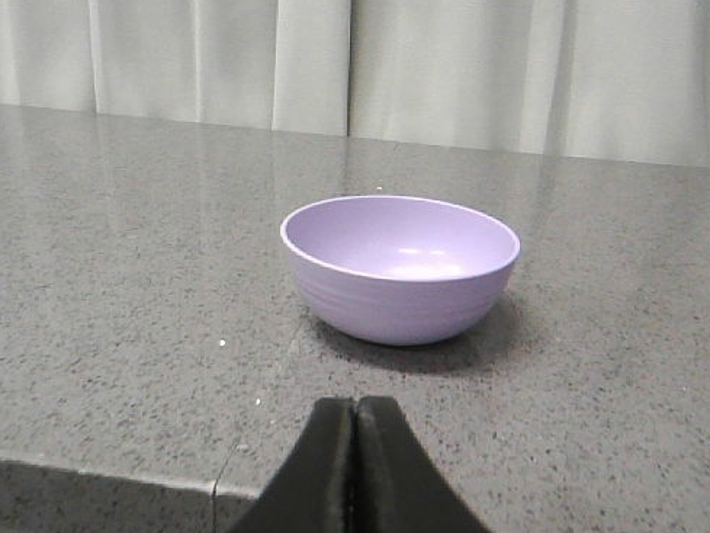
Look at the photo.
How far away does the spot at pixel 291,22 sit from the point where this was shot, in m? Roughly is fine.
0.84 m.
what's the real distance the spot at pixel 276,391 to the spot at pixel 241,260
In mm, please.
168 mm.
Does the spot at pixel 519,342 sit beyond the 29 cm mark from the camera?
Yes.
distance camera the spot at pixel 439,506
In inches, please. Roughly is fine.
3 in.
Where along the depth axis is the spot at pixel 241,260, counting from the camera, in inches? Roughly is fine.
20 in.
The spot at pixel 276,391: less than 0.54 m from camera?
Yes.
